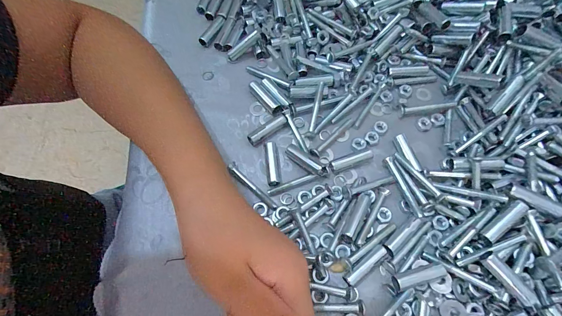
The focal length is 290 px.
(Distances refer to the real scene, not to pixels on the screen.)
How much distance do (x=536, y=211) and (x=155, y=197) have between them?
302mm

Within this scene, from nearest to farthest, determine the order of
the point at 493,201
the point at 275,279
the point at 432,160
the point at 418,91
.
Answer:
1. the point at 275,279
2. the point at 493,201
3. the point at 432,160
4. the point at 418,91

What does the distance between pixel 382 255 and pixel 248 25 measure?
0.269 metres

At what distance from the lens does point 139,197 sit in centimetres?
24.8

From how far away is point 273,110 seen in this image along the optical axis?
27.9 centimetres

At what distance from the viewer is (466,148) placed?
0.857 ft

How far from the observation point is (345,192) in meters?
0.247

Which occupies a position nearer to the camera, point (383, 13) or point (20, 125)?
point (383, 13)

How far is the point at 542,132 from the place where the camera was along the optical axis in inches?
9.61

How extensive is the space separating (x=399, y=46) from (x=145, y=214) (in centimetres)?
29.9

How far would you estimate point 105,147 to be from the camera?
1.077m

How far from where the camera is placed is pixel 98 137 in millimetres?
1078

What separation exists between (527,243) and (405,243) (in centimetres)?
8.7

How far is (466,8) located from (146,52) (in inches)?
12.22

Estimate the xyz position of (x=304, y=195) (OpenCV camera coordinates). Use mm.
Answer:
(20, 32, 249)

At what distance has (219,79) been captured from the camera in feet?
0.986

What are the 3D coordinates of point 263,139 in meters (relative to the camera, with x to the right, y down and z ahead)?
(-0.016, -0.017, 0.268)

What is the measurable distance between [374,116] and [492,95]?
102 millimetres

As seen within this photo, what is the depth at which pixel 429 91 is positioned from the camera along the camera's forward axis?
0.986 ft

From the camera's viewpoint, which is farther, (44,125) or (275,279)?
(44,125)

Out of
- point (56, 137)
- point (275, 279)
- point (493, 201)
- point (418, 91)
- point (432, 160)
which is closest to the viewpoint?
point (275, 279)

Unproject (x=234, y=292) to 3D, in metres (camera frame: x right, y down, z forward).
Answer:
(-0.025, 0.070, 0.152)
